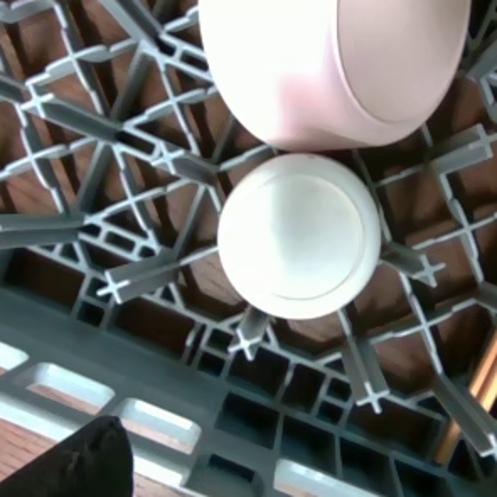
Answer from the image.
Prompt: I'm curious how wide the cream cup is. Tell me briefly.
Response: Edge to edge, the cream cup spans 0.058 m.

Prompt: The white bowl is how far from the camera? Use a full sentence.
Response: Looking through the camera, the white bowl is about 0.180 m away.

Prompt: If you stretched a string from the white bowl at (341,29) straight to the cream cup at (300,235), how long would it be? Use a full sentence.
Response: Between the white bowl and the cream cup, the distance is 0.070 m.

